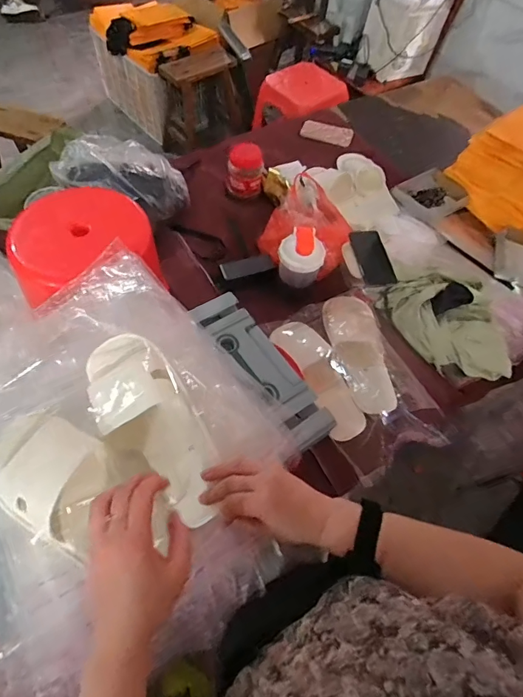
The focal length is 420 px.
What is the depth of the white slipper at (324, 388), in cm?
85.5
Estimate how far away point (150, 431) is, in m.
0.534
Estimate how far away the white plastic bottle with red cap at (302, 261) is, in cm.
92.0
